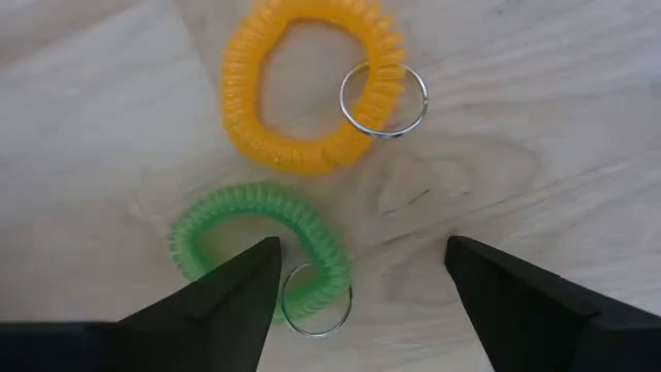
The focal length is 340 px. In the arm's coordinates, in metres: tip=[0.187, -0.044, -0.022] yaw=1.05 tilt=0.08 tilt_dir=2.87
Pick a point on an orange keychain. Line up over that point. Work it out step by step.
Orange keychain: pixel (309, 88)
Spot straight below the gripper: (364, 247)
Gap right in the picture ~ -0.016 m
Gap up in the picture ~ 0.051 m
Picture right, in the arm's axes = (cos(yaw), sin(yaw)) = (cos(1.05), sin(1.05)) = (0.498, 0.867)
Picture up, in the arm's axes = (-sin(yaw), cos(yaw)) = (-0.867, 0.498)
Move = gap right * picture right + gap up * picture up = -0.016 * (0.498, 0.867) + 0.051 * (-0.867, 0.498) = (-0.052, 0.012) m
Target = tip + move = (0.187, -0.044) + (-0.052, 0.012) = (0.135, -0.032) m
Distance to move = sqrt((-0.052)**2 + 0.012**2) = 0.053 m
Lined up already (within 0.02 m)? 0.053 >= 0.02, so no
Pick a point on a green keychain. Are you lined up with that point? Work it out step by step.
Green keychain: pixel (321, 244)
Spot straight below the gripper: (364, 247)
Gap right in the picture ~ -0.013 m
Gap up in the picture ~ 0.008 m
Picture right, in the arm's axes = (cos(yaw), sin(yaw)) = (cos(1.05), sin(1.05)) = (0.498, 0.867)
Picture up, in the arm's axes = (-sin(yaw), cos(yaw)) = (-0.867, 0.498)
Move = gap right * picture right + gap up * picture up = -0.013 * (0.498, 0.867) + 0.008 * (-0.867, 0.498) = (-0.013, -0.007) m
Target = tip + move = (0.187, -0.044) + (-0.013, -0.007) = (0.174, -0.051) m
Distance to move = sqrt((-0.013)**2 + (-0.007)**2) = 0.015 m
Lined up (within 0.02 m)? 0.015 < 0.02, so yes
